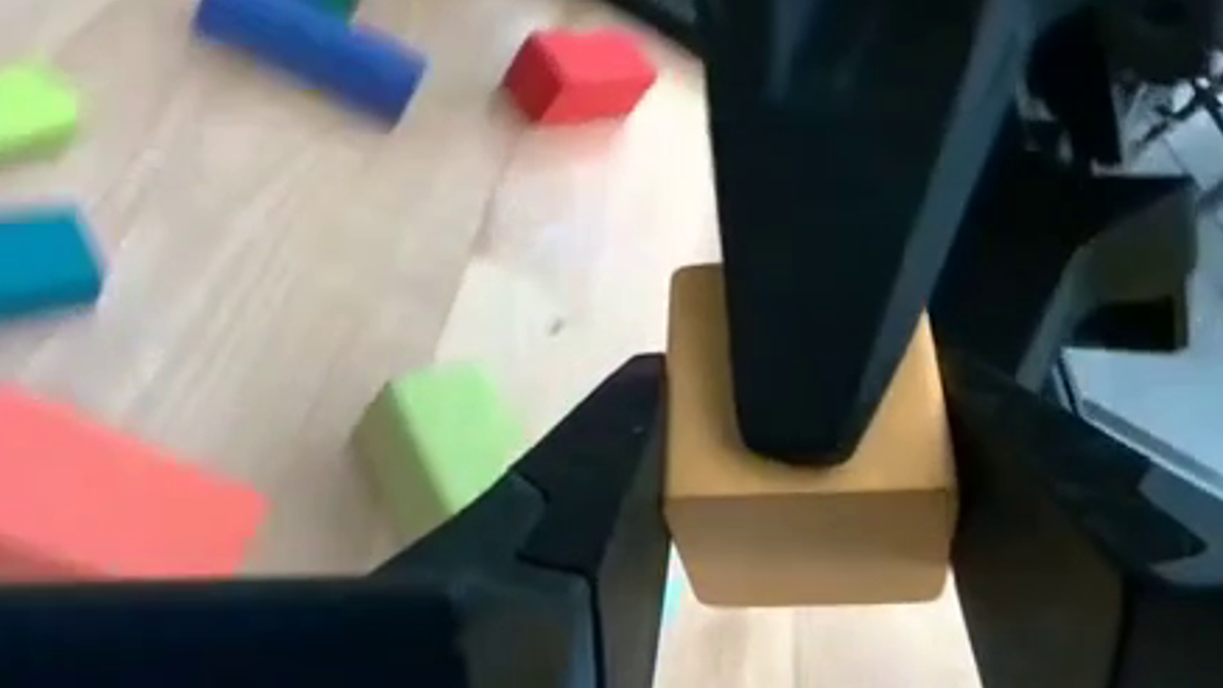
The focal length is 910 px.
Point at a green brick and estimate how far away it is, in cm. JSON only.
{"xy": [437, 434], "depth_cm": 23.4}
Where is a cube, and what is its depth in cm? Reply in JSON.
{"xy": [40, 499], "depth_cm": 17.5}
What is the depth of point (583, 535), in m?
0.066
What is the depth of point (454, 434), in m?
0.236
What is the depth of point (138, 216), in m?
0.252
